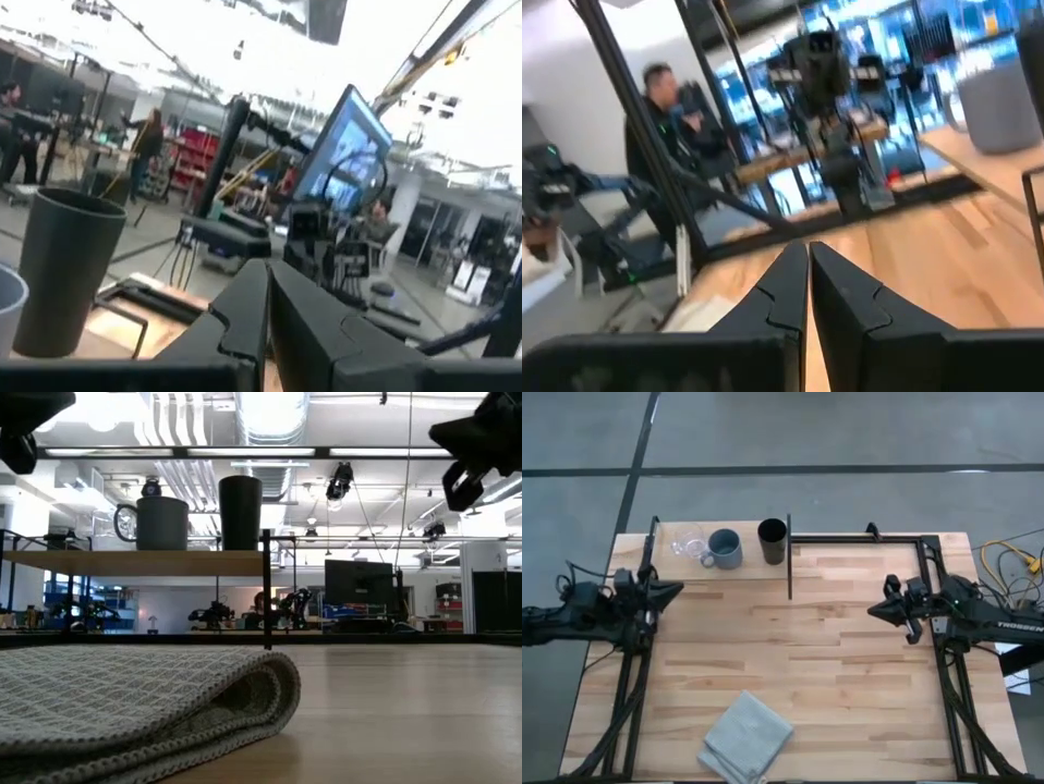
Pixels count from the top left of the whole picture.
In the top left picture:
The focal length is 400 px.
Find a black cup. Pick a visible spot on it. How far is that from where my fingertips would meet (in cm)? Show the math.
Where the fingertips would meet: pixel (268, 277), depth ≈ 11.0 cm
Black cup: pixel (65, 271), depth ≈ 31.0 cm
Ahead = object depth − fingertip depth = 31.0 − 11.0 = 20.0 cm
Right of the fingertips ≈ -13.9 cm
Down from the fingertips ≈ 3.1 cm
Straight-line distance = √(ahead² + right² + down²) = √(20.0² + (-13.9)² + 3.1²) = 24.6 cm
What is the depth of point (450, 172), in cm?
412.6
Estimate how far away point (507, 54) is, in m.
3.510
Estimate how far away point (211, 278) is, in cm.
310.6
